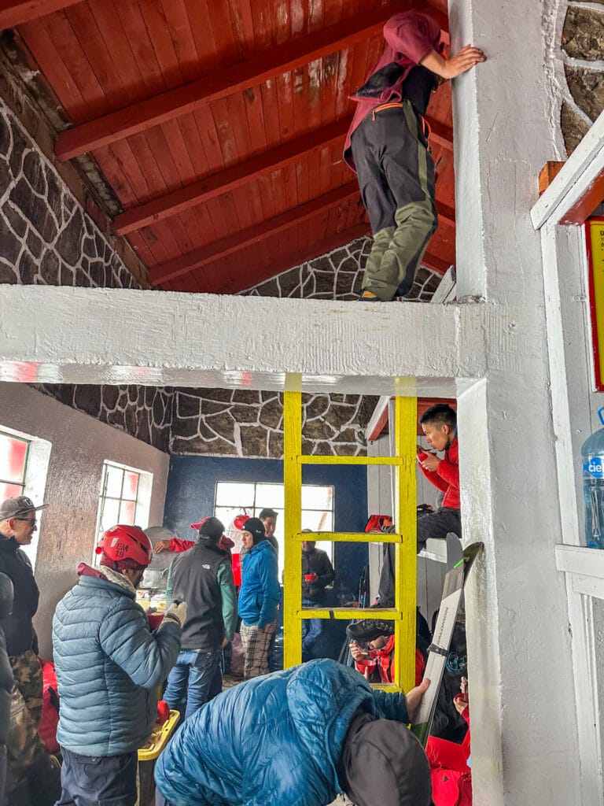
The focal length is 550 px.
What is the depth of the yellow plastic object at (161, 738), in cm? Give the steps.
Opposite edges: (178, 711), (140, 761)
Physical span ≈ 28.7 cm
Apparent span = sqrt((178 - 140)^2 + (761 - 711)^2) = 63 px
Depth = focal length * physical span / apparent span = 550 * 28.7 / 63 = 250.6 cm
